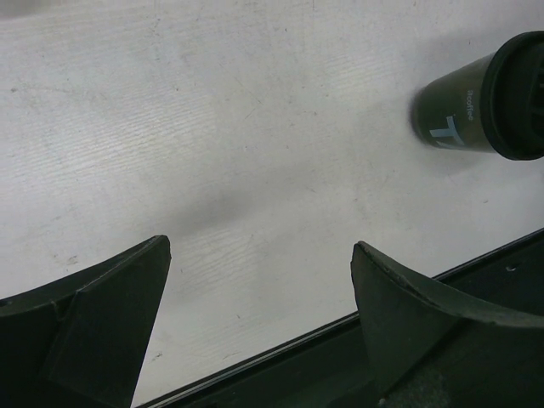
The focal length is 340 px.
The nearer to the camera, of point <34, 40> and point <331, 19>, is point <34, 40>.
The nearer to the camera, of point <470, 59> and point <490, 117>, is point <490, 117>.
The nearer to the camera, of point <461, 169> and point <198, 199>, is point <198, 199>.
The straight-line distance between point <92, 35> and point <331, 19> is 20 centimetres.
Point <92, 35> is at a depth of 24 centimetres.
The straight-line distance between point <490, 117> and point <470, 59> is 14 centimetres.
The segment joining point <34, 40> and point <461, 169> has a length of 39 centimetres.
